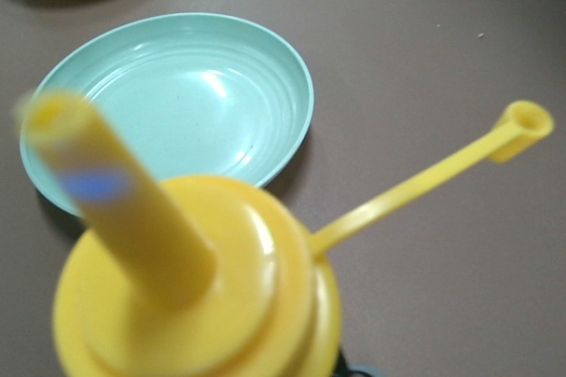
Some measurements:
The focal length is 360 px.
Operator: Find: distance between gripper tips and the yellow squeeze bottle located at <198, 307>. (Unit: centimetres) Just the number.
Robot: 12.4
Operator: Is the mint green plate located at <206, 93> right of the gripper or left of it?
Robot: left
Operator: How far forward of the tool tip is the mint green plate located at <206, 93>, along the tool axis? (Unit: centimetres) Just the number.
Robot: 13.1
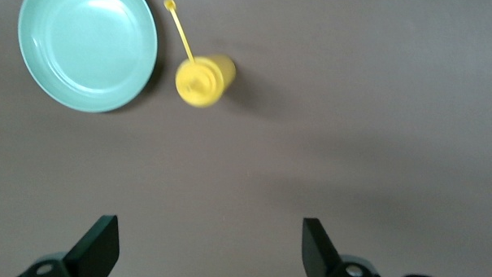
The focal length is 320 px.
Operator: Find: distance between gripper tips and the plate located at <88, 37>. (Unit: centimetres) Just the number.
Robot: 38.1
